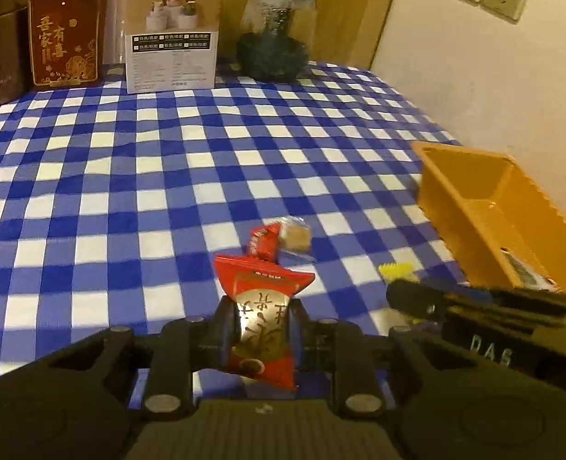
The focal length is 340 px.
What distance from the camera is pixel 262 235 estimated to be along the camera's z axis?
10.51 inches

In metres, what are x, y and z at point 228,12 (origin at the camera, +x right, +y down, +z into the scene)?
(-0.091, -0.382, 0.511)

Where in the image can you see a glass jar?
(275,35)

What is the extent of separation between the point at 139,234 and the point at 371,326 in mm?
199

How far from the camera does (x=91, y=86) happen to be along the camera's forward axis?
0.422 m

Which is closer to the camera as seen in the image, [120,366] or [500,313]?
[120,366]

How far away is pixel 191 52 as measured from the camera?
0.419 meters

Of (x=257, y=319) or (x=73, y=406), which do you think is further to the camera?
(x=257, y=319)

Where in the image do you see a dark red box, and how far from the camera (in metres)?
(66, 35), 0.350 metres

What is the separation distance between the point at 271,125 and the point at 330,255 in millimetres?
215

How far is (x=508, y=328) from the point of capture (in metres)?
0.110

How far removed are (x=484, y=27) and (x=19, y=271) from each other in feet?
2.290

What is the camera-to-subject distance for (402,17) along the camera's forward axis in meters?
0.587

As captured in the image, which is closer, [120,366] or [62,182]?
[120,366]

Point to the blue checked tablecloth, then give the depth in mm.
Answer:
(89,189), 286 mm

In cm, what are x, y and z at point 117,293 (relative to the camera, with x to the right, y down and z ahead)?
(-11.8, 4.6, 22.3)

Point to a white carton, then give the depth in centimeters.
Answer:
(174, 28), 38.5 centimeters

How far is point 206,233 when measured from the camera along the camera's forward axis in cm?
28.2

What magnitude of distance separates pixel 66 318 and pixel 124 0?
385mm

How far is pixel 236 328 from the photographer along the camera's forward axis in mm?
136

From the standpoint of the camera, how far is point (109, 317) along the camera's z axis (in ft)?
0.683
